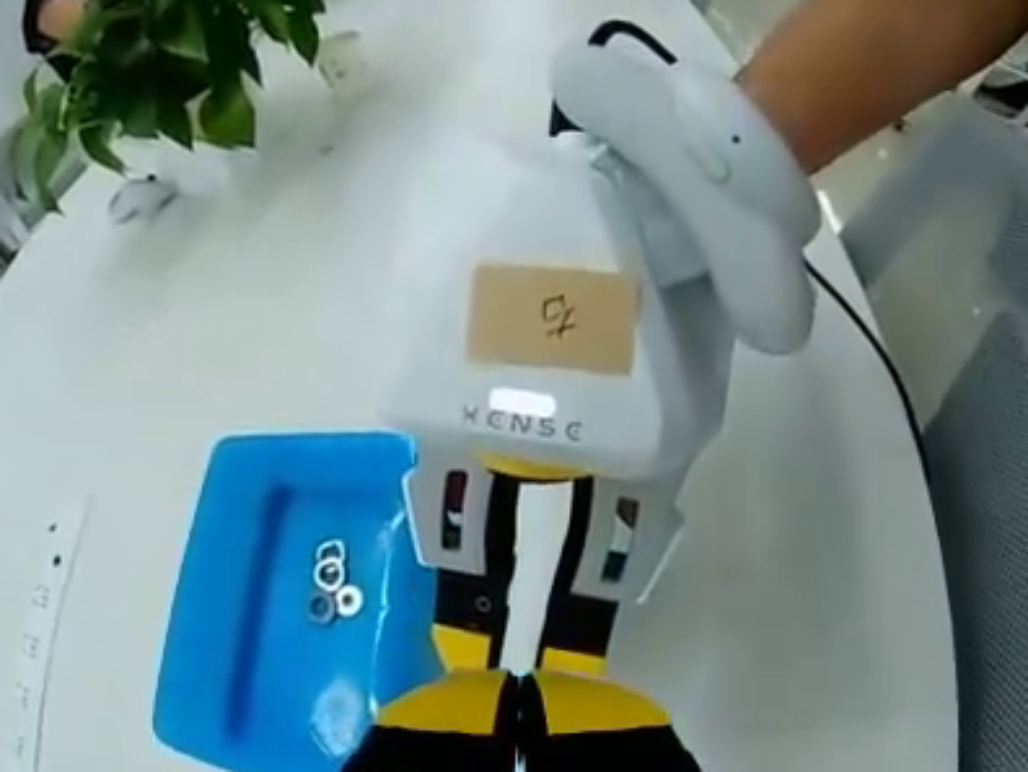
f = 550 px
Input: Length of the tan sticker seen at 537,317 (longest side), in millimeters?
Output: It measures roughly 25 millimeters.
